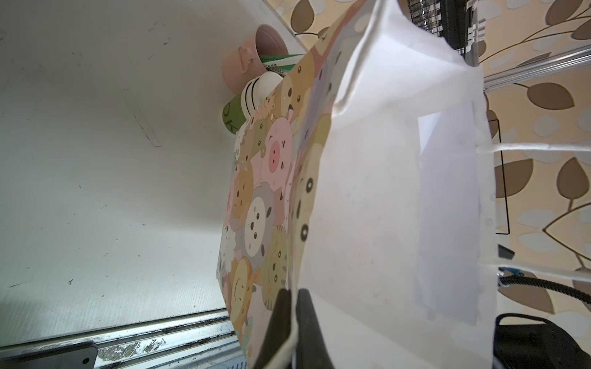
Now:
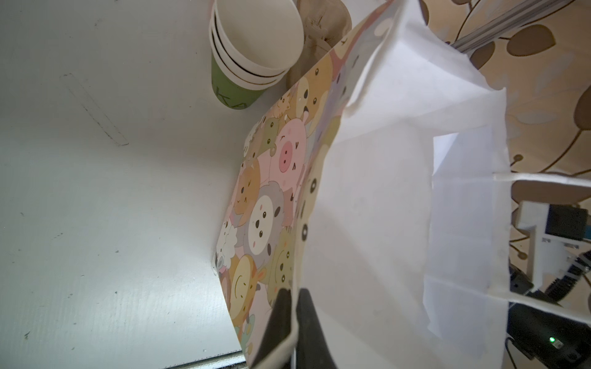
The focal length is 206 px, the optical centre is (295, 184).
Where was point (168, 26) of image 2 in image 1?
[196, 69]
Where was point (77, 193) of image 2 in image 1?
[121, 177]
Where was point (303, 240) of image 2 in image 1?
moved
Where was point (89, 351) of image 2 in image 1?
[114, 299]
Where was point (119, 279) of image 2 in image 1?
[142, 245]
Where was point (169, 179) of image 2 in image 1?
[185, 176]
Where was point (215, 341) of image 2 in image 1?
[202, 299]
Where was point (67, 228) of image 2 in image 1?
[111, 202]
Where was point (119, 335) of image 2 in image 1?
[137, 288]
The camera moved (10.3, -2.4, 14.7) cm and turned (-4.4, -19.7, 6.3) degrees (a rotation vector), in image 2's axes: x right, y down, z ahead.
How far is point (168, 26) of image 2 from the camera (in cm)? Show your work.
Match in image 1: (196, 69)
Lens distortion: small, but non-square pixels can throw off triangulation
Depth ≈ 28.5 cm
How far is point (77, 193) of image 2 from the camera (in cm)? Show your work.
Match in image 1: (121, 177)
Lens distortion: small
With the camera's turn undone = (121, 177) rotated by (4.4, 19.7, -6.3) degrees = (217, 176)
Shift in x = 217 − 77 = 140 px
Pixels from centre = 217 − 295 = -78 px
Depth = (focal length × move right − pixels from centre × move ahead) ÷ shift = (206 × 10.3 − (-78) × 14.7) ÷ 140 = (2121.8 − (-1146.6)) ÷ 140 = 3268.4 ÷ 140 = 23.3 cm
